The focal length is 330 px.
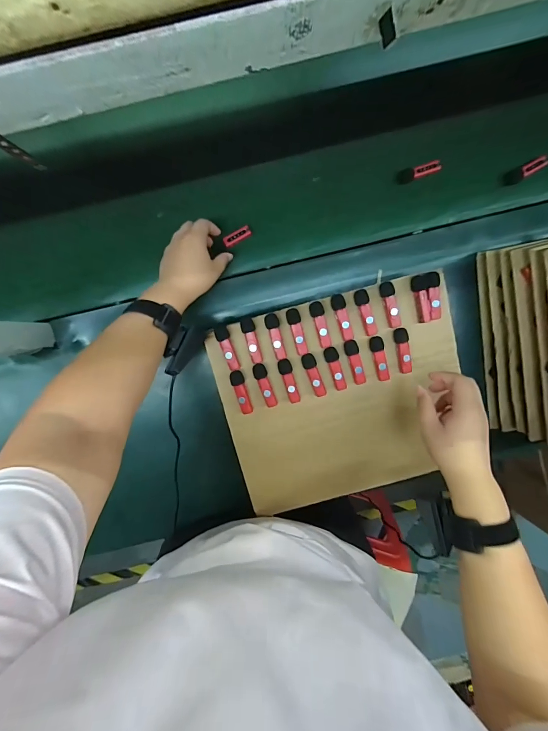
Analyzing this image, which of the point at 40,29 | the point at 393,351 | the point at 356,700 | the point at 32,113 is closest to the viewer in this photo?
the point at 40,29

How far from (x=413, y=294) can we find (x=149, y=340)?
357mm

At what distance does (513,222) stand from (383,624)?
605mm

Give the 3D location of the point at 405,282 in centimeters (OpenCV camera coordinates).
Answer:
(18.5, -11.7, 47.0)

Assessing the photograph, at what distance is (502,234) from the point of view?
537 millimetres

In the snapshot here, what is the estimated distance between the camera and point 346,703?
0.20 m

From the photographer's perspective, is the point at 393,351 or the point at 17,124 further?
the point at 393,351

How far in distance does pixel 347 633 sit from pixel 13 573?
8.98 inches

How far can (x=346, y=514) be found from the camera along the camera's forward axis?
640 millimetres

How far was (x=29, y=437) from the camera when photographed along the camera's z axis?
26.3 cm

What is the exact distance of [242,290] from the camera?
0.55 metres

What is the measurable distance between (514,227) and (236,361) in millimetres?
503

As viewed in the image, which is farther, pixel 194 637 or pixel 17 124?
pixel 194 637

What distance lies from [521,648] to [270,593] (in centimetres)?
25.6

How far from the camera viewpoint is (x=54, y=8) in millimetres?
88

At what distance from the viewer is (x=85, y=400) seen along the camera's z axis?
0.29 meters

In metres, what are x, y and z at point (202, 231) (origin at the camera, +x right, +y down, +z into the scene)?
(-0.098, -0.184, 0.460)

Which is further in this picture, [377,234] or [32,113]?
[377,234]

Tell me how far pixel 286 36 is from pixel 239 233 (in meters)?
0.41

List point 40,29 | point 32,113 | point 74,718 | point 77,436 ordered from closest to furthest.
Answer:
1. point 40,29
2. point 32,113
3. point 74,718
4. point 77,436

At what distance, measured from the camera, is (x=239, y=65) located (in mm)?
125

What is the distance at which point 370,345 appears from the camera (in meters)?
0.47

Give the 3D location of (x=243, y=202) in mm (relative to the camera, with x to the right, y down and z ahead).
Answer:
(-48, -263, 537)
